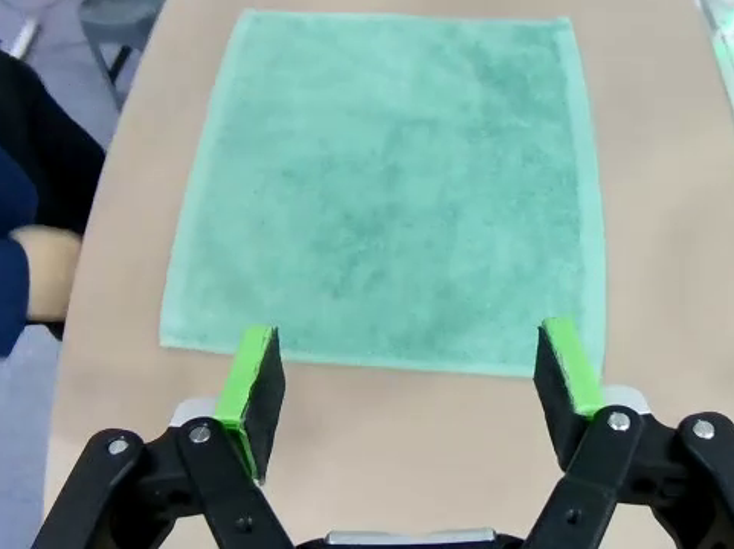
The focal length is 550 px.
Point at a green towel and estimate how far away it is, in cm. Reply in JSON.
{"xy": [391, 205], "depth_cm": 44.2}
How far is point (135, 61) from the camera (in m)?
1.60
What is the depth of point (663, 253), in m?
0.42
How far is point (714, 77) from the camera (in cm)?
50.1
